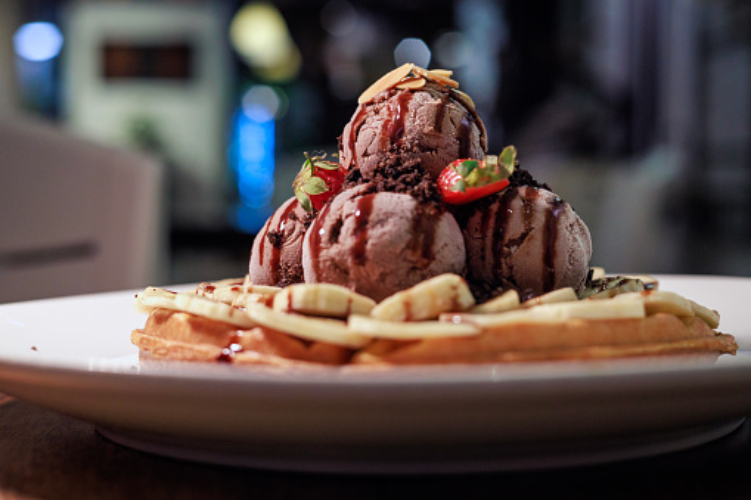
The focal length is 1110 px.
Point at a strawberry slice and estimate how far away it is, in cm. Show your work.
Location: (477, 177)
Opposite edges: (440, 191), (515, 161)
Span in the image = sqrt((515 - 440)^2 + (191 - 161)^2) = 81 px
Real span: about 2.5 cm
Depth = focal length * real span / span in the image = 1110 * 2.5 / 81 = 34.3 cm
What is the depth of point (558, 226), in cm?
36.1
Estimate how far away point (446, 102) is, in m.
0.384
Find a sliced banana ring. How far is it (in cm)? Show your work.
Location: (407, 329)
Opposite edges: (347, 326), (480, 331)
Span in the image = sqrt((480 - 347)^2 + (331 - 326)^2) = 133 px
Real span: about 3.6 cm
Depth = focal length * real span / span in the image = 1110 * 3.6 / 133 = 30.0 cm
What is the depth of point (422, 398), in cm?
24.2
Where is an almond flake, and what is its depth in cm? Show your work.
Location: (385, 81)
Opposite edges: (357, 102), (412, 64)
Span in the image = sqrt((412 - 357)^2 + (102 - 64)^2) = 67 px
Real span: about 2.3 cm
Depth = focal length * real span / span in the image = 1110 * 2.3 / 67 = 38.1 cm
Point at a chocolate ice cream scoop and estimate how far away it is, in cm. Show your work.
Location: (381, 242)
Opposite edges: (303, 245), (462, 241)
Span in the image = sqrt((462 - 303)^2 + (245 - 241)^2) = 159 px
Real span: about 4.9 cm
Depth = focal length * real span / span in the image = 1110 * 4.9 / 159 = 34.2 cm
